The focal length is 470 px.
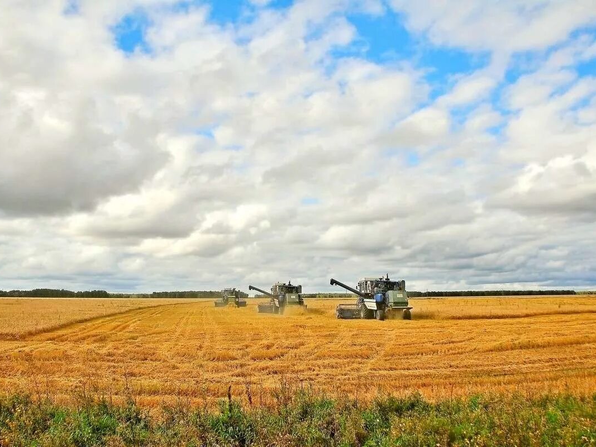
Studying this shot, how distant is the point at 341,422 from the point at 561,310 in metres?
48.0

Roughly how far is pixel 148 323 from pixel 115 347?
17.1 m

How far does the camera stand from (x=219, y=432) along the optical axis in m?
8.38

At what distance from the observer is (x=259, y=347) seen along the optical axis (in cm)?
2197

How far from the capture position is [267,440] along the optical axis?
7897 millimetres

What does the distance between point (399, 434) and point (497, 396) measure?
373 centimetres

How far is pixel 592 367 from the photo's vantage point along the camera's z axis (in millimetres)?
16616

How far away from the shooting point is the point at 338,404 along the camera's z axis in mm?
9822

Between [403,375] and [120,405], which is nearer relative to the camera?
[120,405]

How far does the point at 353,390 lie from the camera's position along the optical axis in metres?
13.2

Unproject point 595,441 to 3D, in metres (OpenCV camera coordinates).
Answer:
(4.49, 3.30, 7.06)

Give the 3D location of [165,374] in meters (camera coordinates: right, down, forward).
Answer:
(-4.64, 5.26, 16.21)

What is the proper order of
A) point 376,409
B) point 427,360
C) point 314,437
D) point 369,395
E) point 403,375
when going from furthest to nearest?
point 427,360 > point 403,375 > point 369,395 > point 376,409 > point 314,437

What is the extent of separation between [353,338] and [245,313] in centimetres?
3441

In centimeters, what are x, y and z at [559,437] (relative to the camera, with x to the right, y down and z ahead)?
(419, 343, 749)

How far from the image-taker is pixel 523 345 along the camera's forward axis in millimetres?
21694

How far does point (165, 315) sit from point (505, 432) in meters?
50.4

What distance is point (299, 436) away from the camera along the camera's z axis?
26.1 ft

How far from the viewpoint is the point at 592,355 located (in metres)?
19.3

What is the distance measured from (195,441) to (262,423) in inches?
50.8

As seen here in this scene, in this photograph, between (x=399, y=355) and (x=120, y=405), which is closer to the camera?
(x=120, y=405)

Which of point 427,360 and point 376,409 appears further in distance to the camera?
point 427,360

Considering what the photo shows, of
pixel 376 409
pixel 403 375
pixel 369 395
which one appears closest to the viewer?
pixel 376 409
